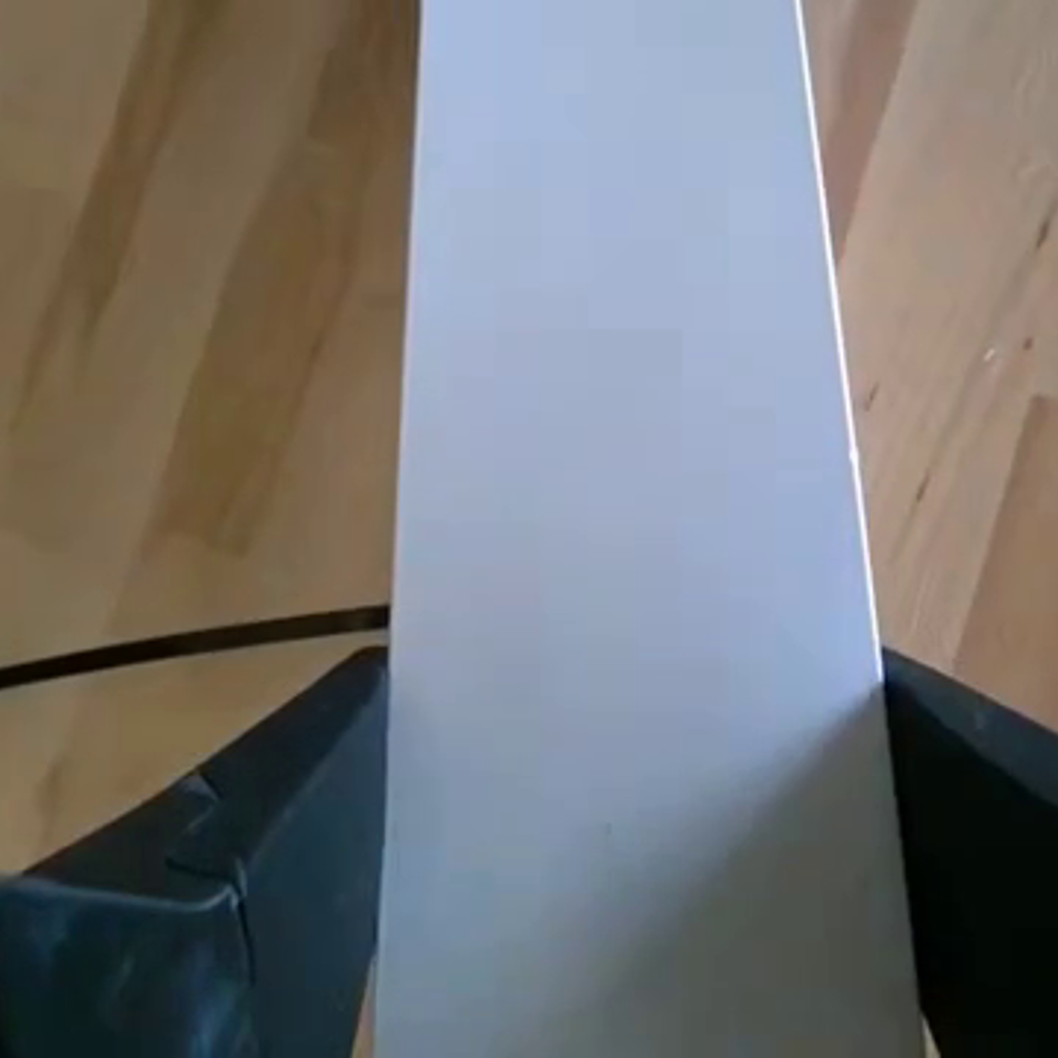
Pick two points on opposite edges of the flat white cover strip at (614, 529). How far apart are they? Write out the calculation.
Real size ≈ 4.6 cm
Opposite edges: (398, 529), (862, 529)
Apparent size = 862 − 398 = 464 px
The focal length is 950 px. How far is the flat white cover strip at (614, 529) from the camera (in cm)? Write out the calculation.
Depth = focal length × real size / apparent size = 950 × 4.6 / 464 = 9.4 cm
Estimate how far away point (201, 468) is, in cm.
21.8
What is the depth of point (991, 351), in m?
0.191
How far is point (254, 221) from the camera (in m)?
0.222
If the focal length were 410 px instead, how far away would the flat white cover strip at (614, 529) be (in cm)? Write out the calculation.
Depth = focal length × real size / apparent size = 410 × 4.6 / 464 = 4.1 cm
